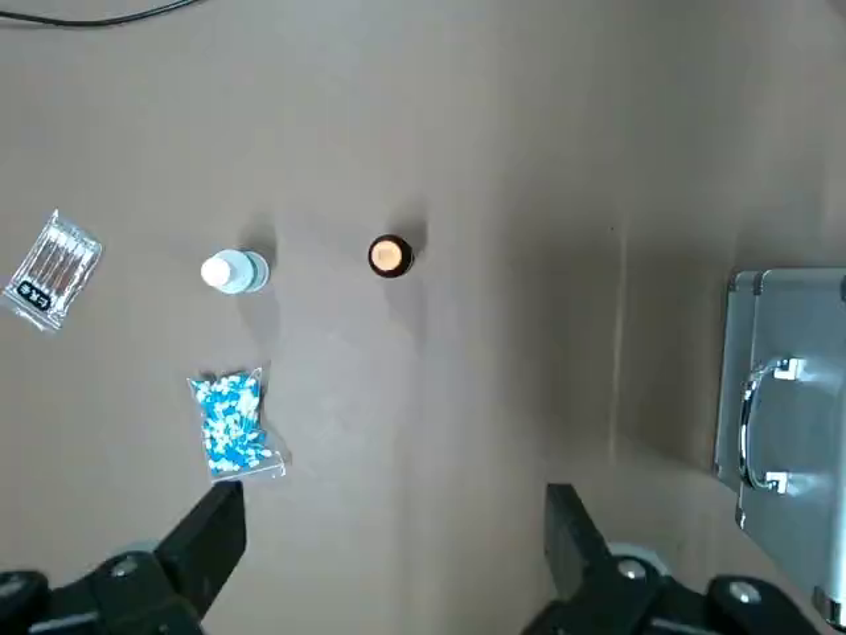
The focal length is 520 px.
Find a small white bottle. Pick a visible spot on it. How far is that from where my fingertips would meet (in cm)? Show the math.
Where the fingertips would meet: pixel (398, 491), depth ≈ 15.6 cm
Small white bottle: pixel (235, 271), depth ≈ 52.2 cm
Ahead = object depth - fingertip depth = 52.2 - 15.6 = 36.6 cm
Right of the fingertips ≈ -18.5 cm
Down from the fingertips ≈ -10.5 cm
Total distance = √(ahead² + right² + down²) = √(36.6² + (-18.5)² + (-10.5)²) = 42.3 cm
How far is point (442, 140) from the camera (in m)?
0.582
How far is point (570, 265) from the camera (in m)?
0.593
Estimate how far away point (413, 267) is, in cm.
59.7
